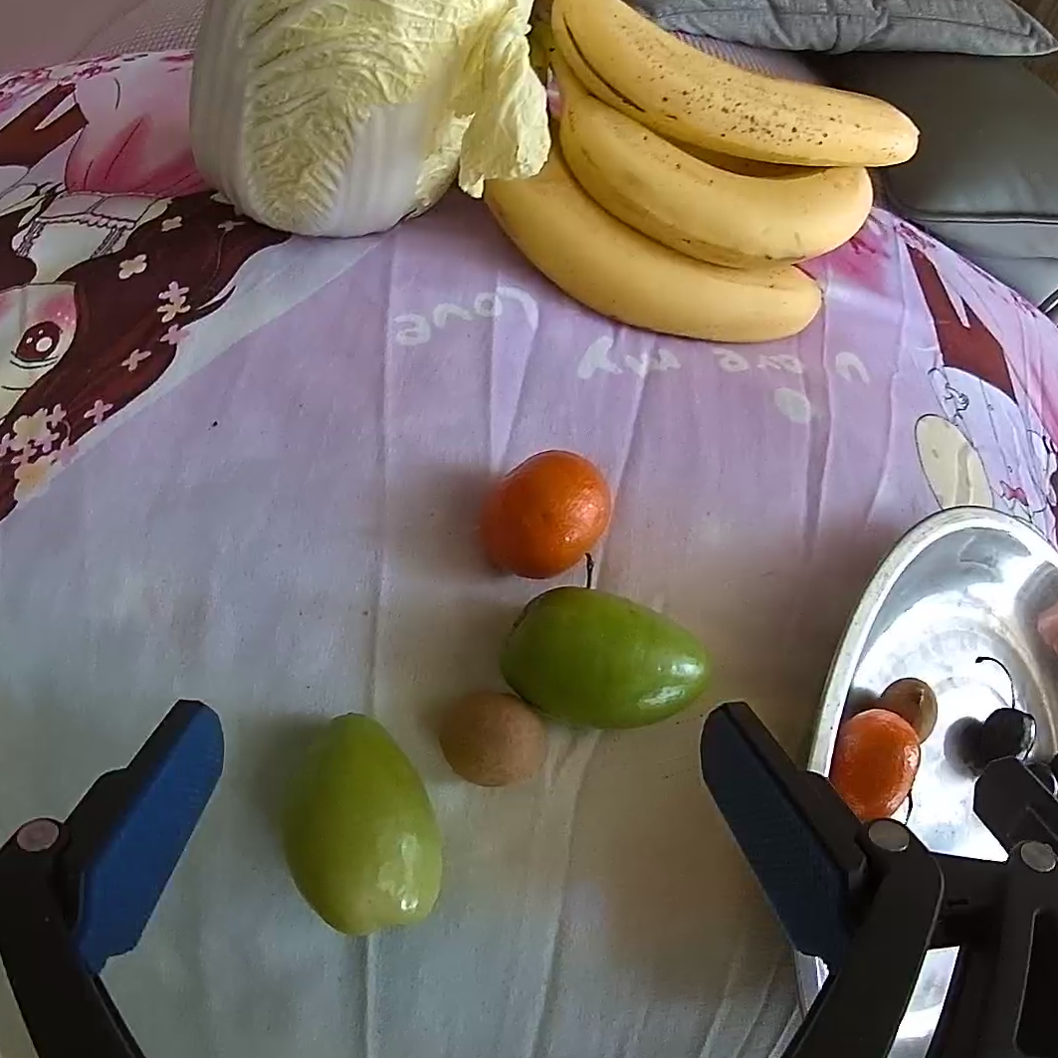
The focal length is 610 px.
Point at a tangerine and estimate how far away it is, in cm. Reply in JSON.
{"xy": [546, 514], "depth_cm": 15.5}
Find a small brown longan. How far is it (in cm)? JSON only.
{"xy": [494, 738], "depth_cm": 14.4}
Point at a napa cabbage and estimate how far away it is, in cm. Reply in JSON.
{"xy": [362, 44], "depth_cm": 12.2}
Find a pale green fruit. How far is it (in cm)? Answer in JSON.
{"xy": [362, 825], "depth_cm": 12.0}
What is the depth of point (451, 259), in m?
0.216
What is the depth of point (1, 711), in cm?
14.0
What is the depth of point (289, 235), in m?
0.219
